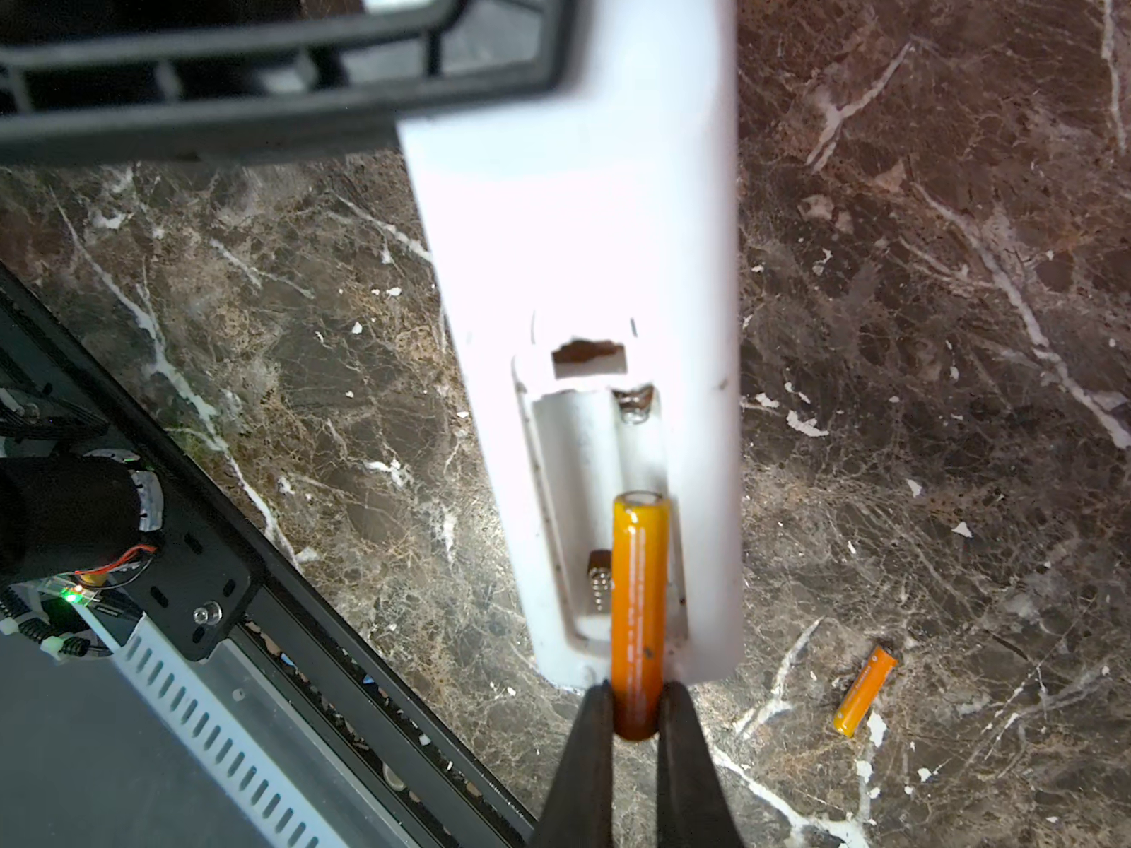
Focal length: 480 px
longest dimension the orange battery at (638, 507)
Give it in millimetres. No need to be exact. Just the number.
43

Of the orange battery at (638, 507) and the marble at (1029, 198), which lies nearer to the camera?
orange battery

